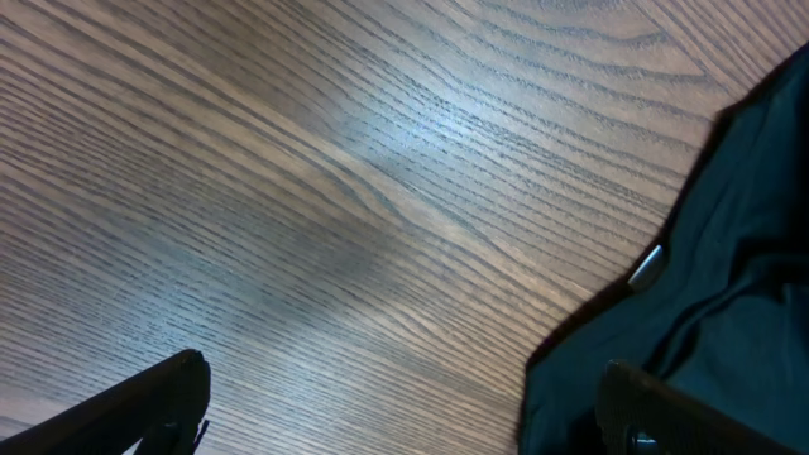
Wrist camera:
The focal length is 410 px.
### Relative to the hand, does the garment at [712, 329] fall on the left or right?
I'd say right.

### Tell me the along-axis distance from the gripper's tips to the garment.
Approximately 5 inches.

